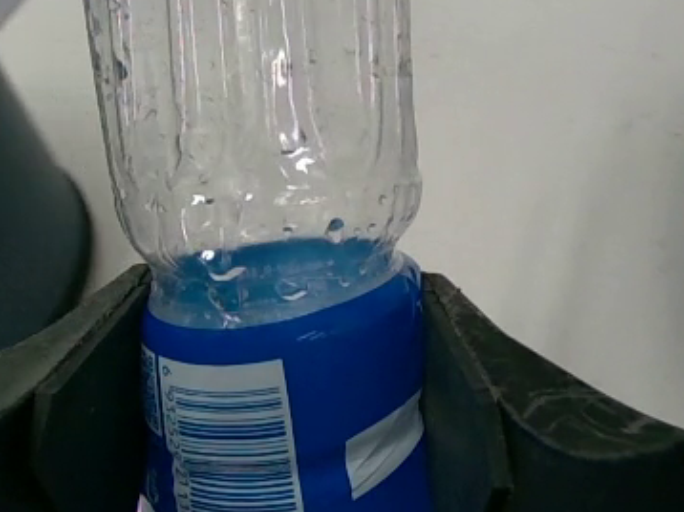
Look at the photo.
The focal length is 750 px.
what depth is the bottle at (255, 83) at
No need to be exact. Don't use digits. one hundred six millimetres
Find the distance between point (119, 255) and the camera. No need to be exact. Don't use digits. five hundred twenty-six millimetres
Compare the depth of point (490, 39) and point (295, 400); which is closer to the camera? point (295, 400)
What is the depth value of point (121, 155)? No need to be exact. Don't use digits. one hundred thirteen millimetres
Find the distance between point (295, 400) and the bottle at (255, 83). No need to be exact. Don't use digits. forty-five millimetres
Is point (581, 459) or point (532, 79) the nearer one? point (581, 459)
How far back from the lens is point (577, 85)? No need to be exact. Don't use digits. five hundred eighty-five millimetres
